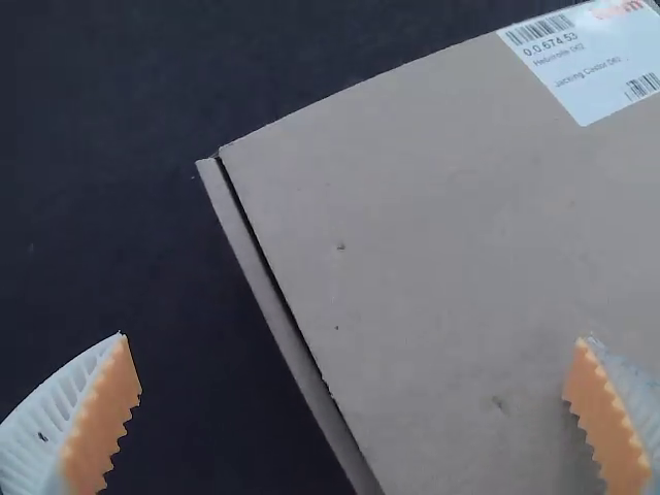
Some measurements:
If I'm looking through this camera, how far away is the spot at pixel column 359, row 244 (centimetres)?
15.2 cm

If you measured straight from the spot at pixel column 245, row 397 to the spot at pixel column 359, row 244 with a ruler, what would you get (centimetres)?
10.3 cm

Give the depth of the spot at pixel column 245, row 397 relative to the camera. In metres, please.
0.222 m

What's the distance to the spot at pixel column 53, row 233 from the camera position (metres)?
0.245 m

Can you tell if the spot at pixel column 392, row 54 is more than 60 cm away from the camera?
no

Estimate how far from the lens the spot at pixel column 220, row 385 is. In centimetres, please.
22.4 cm

